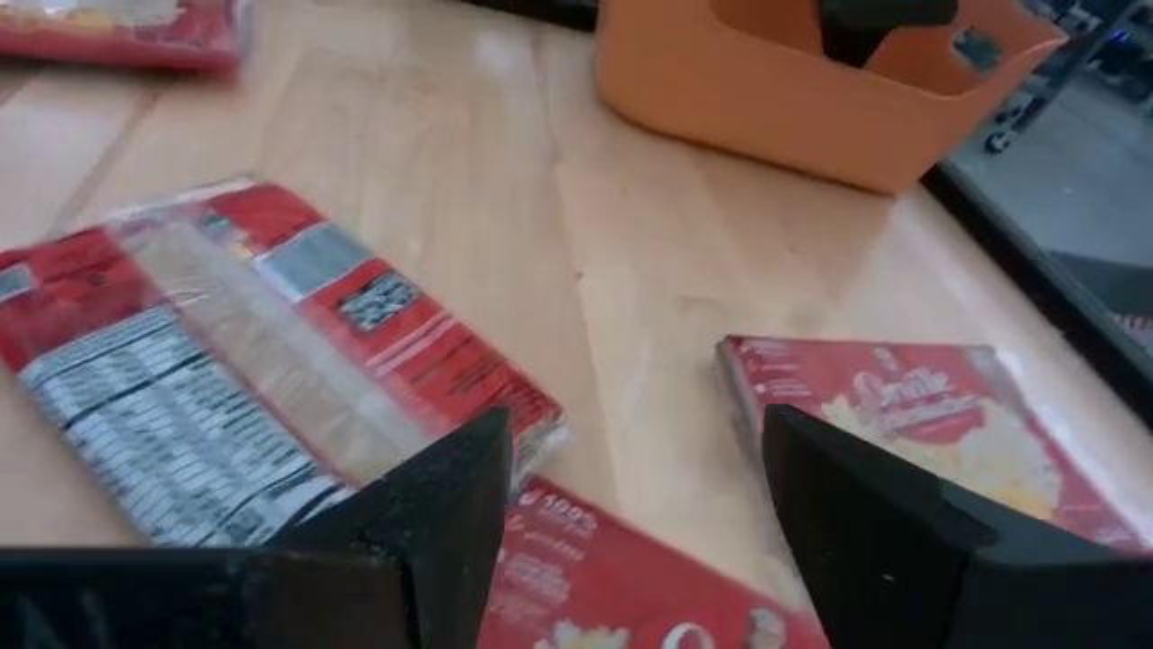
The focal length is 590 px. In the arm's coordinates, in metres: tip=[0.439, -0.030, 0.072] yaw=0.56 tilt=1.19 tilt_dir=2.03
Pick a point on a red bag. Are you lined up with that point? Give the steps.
Red bag: pixel (595, 577)
Where the gripper would land if lowered vertically: (560, 567)
Offset right in the image ~ 0.009 m
Offset up in the image ~ -0.001 m
Image right, in the arm's axes = (cos(yaw), sin(yaw)) = (cos(0.56), sin(0.56)) = (0.847, 0.531)
Image up, in the arm's axes = (-sin(yaw), cos(yaw)) = (-0.531, 0.847)
Move = offset right * image right + offset up * image up = 0.009 * (0.847, 0.531) + (-0.001) * (-0.531, 0.847) = (0.008, 0.004) m
Goal = tip + move = (0.439, -0.030) + (0.008, 0.004) = (0.447, -0.026) m
Length of the move = sqrt(0.008**2 + 0.004**2) = 0.009 m
Lined up (within 0.02 m)? 0.009 < 0.02, so yes
